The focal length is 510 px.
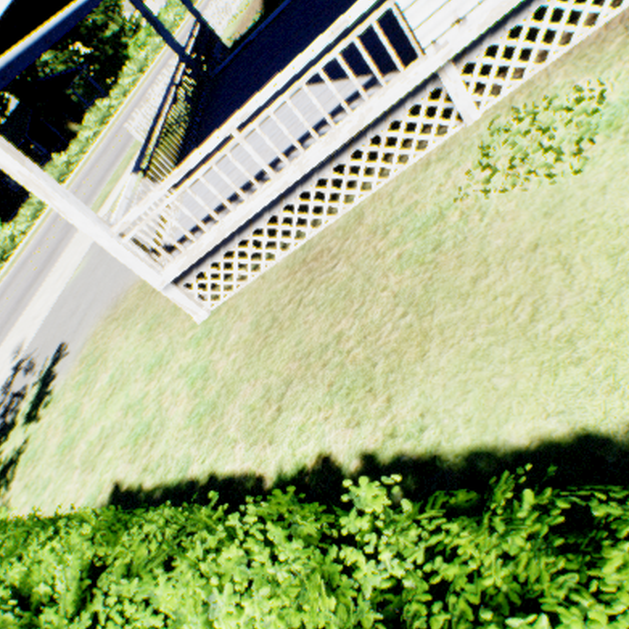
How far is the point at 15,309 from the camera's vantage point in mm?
20688

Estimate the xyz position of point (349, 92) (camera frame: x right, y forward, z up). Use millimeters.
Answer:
(507, 7813, 3216)

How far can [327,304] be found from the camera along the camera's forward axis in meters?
6.58

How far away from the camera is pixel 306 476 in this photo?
4.98m

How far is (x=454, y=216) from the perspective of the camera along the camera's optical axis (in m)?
6.02

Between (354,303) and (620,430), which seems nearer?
(620,430)

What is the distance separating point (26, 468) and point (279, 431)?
696cm

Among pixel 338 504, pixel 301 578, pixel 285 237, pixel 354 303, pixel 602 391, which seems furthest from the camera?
pixel 285 237

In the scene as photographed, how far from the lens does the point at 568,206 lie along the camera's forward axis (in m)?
5.00

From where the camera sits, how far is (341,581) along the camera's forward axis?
6.89ft

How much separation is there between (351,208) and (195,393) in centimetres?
353

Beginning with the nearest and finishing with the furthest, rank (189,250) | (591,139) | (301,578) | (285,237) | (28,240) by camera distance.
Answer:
1. (301,578)
2. (591,139)
3. (189,250)
4. (285,237)
5. (28,240)

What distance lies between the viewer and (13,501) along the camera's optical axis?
9296mm

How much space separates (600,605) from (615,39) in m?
6.59

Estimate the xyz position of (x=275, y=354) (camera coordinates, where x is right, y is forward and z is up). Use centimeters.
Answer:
(-51, 664, -54)

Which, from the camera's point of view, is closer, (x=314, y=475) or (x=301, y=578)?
(x=301, y=578)

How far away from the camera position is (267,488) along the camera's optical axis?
5.23 metres

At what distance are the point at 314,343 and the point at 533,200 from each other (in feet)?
9.25

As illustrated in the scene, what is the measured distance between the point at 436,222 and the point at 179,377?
450cm

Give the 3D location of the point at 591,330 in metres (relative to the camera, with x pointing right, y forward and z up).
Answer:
(2.14, 4.05, -0.14)

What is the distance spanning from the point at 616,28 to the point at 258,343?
5.66 m

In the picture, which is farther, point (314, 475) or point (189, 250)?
point (189, 250)

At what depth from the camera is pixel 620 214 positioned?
15.0 feet
